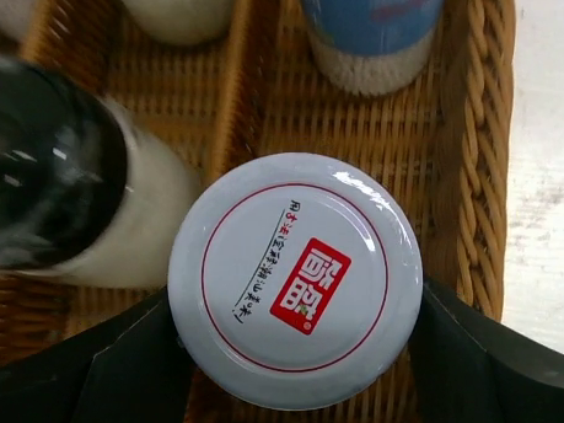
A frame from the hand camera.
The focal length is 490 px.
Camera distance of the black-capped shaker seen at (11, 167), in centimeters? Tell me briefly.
About 11.8cm.
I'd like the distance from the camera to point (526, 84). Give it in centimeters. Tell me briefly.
Roughly 23.3cm.
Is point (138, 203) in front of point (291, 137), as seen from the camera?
Yes
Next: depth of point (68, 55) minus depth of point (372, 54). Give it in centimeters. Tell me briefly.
Point (68, 55) sits 3.2cm further back.
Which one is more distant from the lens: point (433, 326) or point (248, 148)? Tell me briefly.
The more distant is point (248, 148).
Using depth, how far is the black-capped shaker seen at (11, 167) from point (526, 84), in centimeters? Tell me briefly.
Estimated: 22.4cm.
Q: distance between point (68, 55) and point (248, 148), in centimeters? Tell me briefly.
The distance is about 9.2cm.
